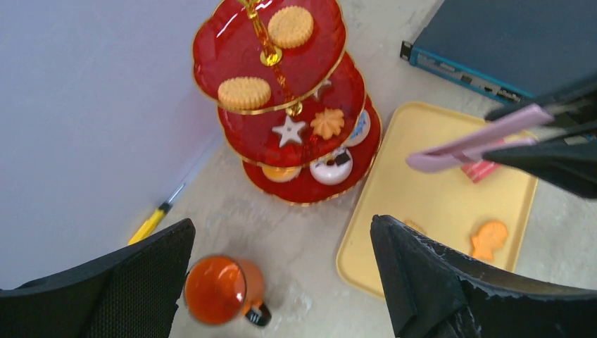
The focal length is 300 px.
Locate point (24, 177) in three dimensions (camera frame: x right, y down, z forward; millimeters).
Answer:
(-327, 6, 352)

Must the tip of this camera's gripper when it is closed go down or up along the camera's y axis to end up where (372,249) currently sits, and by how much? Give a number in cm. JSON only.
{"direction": "down", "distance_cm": 8.9}

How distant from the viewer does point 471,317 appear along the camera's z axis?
0.219 ft

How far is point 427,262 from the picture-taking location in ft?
0.290

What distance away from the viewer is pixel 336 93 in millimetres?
397

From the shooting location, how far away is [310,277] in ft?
1.483

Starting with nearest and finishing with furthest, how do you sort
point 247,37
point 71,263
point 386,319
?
1. point 247,37
2. point 386,319
3. point 71,263

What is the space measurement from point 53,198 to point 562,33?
758 mm

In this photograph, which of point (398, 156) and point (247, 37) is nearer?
point (247, 37)

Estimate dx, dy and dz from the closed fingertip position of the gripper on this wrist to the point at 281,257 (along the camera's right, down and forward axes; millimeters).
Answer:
(-25, 107, 321)

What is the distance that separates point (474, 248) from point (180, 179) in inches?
19.26

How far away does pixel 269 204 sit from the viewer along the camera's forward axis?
50.0 cm

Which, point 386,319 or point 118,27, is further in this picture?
point 386,319

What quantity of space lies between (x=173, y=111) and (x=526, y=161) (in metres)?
0.459

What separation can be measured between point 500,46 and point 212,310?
0.575 meters

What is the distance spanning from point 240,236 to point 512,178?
0.421 m

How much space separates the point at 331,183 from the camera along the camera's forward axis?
0.472 meters

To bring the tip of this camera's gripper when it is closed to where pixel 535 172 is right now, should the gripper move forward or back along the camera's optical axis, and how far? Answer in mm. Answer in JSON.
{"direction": "forward", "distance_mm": 57}

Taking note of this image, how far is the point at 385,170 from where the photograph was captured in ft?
1.567

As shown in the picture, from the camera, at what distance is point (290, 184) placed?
0.489 m

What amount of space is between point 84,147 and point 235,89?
252mm

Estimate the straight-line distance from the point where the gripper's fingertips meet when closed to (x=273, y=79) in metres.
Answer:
0.183

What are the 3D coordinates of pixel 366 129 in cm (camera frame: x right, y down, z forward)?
(10.1, -6.8, 48.0)

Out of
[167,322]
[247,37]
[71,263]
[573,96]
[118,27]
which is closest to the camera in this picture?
[167,322]

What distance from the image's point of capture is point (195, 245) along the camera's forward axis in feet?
1.651

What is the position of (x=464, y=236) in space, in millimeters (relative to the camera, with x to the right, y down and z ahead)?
(228, 91, 425)

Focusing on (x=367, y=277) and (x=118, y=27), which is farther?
(x=367, y=277)
